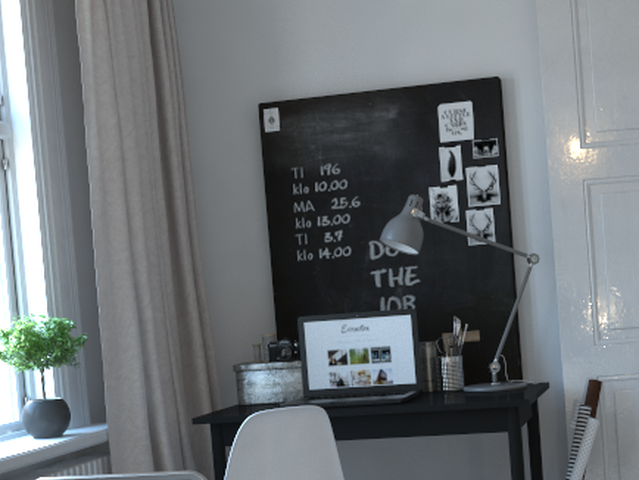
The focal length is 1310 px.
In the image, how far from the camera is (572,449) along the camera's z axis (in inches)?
179

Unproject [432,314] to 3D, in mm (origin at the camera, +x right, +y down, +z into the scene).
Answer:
(431, 284, 4973)

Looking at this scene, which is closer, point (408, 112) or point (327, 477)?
point (327, 477)

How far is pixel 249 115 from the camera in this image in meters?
5.25

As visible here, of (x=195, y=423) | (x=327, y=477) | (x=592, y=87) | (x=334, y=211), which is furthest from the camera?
(x=334, y=211)

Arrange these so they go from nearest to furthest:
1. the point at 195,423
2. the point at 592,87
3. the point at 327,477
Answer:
the point at 327,477
the point at 195,423
the point at 592,87

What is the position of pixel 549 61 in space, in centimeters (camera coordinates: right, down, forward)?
(84, -64, 476)

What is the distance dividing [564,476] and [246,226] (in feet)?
5.22

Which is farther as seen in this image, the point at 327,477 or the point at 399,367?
the point at 399,367

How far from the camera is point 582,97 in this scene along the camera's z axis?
475 cm

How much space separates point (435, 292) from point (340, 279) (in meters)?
0.38

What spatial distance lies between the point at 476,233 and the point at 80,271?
1.47 meters

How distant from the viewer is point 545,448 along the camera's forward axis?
4901 mm

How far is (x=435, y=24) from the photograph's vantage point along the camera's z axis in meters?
5.05

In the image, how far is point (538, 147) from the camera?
16.2ft

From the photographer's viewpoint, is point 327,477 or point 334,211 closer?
point 327,477

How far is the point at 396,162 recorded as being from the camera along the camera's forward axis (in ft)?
16.5

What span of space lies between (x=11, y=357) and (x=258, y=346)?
107 centimetres

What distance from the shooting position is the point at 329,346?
4742 millimetres

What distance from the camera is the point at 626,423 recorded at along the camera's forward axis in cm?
468

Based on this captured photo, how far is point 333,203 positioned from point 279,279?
365 millimetres

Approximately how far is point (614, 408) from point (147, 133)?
1.98 m

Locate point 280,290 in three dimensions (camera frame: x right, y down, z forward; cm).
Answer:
(-15, 20, 514)
